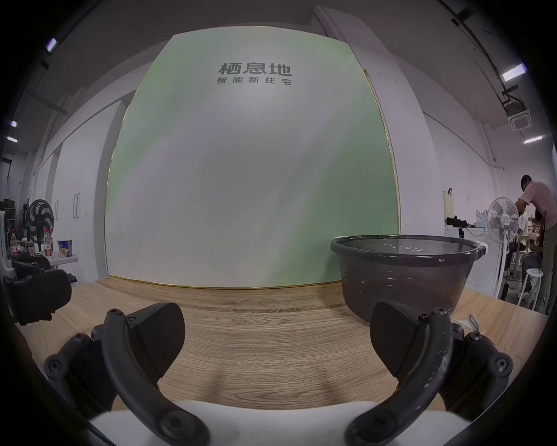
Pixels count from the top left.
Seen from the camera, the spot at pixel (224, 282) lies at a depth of 45.5 cm.
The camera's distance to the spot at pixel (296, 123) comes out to 50.0 cm.
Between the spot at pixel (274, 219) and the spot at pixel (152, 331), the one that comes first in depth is the spot at pixel (152, 331).
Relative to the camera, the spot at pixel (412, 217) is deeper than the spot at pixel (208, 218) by 15.1 cm.
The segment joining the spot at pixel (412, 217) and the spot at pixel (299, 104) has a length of 69.5 cm.
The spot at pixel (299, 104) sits 50.4 cm from the camera.
